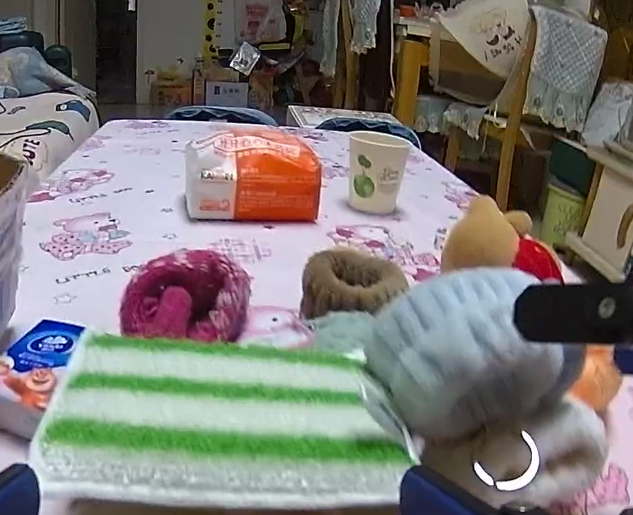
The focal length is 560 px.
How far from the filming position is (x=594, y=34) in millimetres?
1759

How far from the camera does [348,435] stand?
18.1 centimetres

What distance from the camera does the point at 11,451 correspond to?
0.212m

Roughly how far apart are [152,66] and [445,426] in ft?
13.865

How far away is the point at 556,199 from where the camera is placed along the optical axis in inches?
75.17

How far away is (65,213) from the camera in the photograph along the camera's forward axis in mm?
496

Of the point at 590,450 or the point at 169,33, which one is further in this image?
the point at 169,33

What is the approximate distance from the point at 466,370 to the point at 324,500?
66 millimetres

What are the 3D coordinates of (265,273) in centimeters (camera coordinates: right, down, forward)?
(-3.8, 1.2, 41.8)

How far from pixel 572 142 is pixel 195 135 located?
150.8cm

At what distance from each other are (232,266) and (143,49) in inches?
161.67

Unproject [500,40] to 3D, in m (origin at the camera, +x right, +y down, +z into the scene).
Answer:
(0.677, -0.788, 1.824)

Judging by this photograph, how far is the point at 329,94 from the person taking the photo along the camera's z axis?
13.817 ft

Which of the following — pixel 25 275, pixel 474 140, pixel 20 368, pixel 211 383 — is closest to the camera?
pixel 211 383

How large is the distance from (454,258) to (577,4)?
2.244 metres

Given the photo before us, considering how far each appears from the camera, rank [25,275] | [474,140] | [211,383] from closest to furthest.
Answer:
[211,383] < [25,275] < [474,140]

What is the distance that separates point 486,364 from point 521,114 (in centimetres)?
191.2

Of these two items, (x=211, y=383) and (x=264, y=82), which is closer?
(x=211, y=383)

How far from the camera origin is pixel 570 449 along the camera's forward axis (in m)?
0.208

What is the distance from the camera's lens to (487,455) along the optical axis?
0.664ft

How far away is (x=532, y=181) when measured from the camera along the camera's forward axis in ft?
7.629

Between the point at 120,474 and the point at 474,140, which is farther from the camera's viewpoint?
the point at 474,140

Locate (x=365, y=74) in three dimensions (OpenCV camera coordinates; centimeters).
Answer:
(24.5, -84.5, 246.9)
